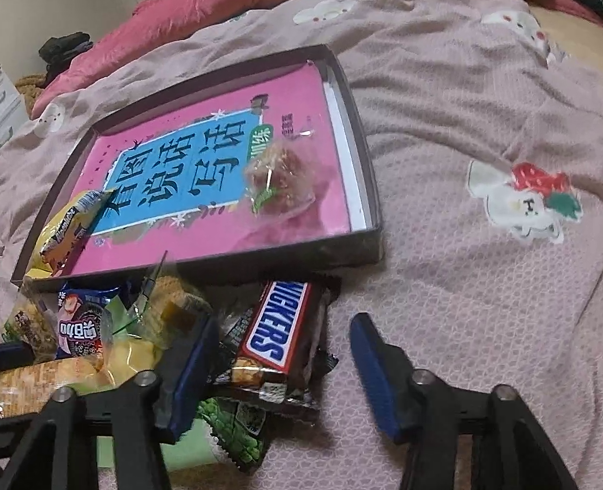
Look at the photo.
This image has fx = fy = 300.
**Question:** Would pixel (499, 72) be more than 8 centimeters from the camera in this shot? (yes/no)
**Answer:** Yes.

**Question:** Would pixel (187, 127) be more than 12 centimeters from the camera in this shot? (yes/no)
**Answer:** Yes.

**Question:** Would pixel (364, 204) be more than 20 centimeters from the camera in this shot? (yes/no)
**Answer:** No.

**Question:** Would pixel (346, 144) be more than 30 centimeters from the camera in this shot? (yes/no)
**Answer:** No.

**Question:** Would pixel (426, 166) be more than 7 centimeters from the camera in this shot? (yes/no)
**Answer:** Yes.

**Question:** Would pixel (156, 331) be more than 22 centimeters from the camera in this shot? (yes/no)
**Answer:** No.

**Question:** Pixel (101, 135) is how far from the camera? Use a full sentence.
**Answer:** Pixel (101, 135) has a depth from the camera of 29.8 centimeters.

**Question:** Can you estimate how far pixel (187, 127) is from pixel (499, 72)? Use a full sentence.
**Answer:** From pixel (499, 72) to pixel (187, 127) it is 30.5 centimeters.

